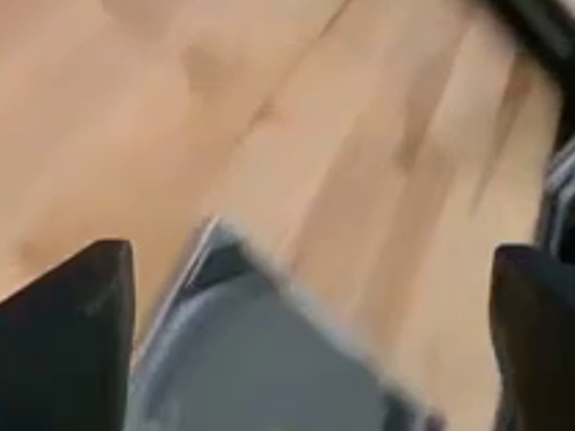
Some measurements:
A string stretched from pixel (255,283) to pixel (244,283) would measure 0.6 cm.
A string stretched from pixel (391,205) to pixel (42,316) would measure 39.8 cm.
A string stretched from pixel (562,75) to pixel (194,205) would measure 37.0 cm.
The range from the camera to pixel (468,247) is 50.9 cm.
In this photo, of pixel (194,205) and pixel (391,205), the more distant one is pixel (391,205).
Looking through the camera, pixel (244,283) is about 38.5 cm away.
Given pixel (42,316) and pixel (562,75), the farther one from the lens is pixel (562,75).
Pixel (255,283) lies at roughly 38.8 cm from the camera.
